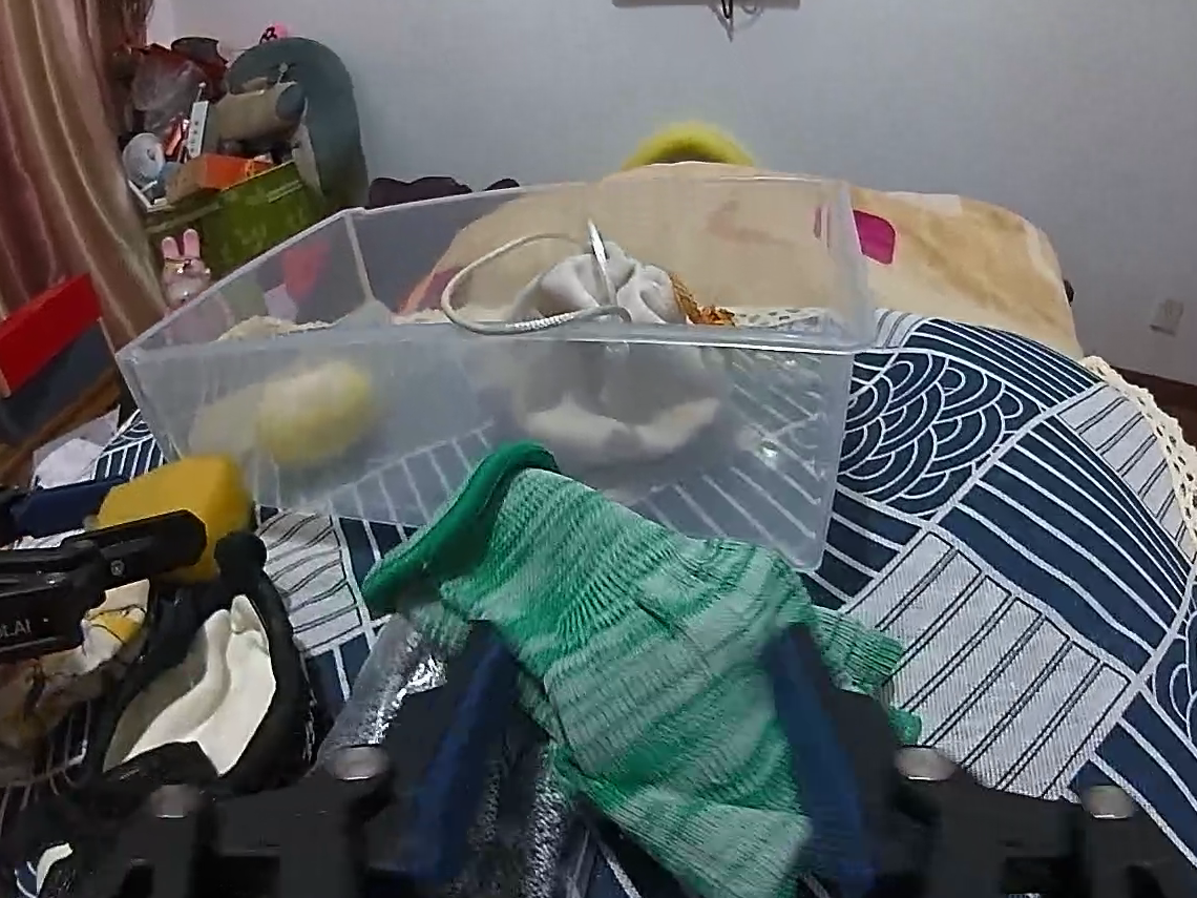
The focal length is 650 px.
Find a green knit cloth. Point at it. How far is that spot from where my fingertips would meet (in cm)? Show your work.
Where the fingertips would meet: pixel (640, 662), depth ≈ 12.9 cm
Green knit cloth: pixel (638, 631), depth ≈ 11.0 cm
Forward = object depth − fingertip depth = 11.0 − 12.9 = -1.9 cm
Right of the fingertips ≈ 0.0 cm
Down from the fingertips ≈ -1.1 cm
Total distance = √(forward² + right² + down²) = √((-1.9)² + 0.0² + (-1.1)²) = 2.2 cm
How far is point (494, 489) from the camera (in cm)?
12.9
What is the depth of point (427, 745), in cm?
7.9
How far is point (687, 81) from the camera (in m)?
1.256
